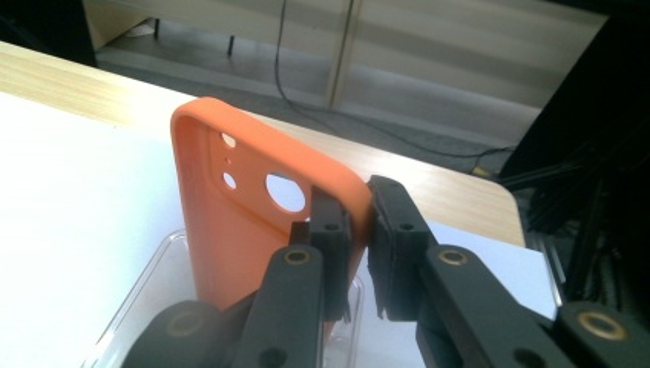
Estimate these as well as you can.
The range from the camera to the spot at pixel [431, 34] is 1.236 meters.
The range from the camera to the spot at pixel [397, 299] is 0.077 meters.
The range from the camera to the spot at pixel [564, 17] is 1.112 meters.
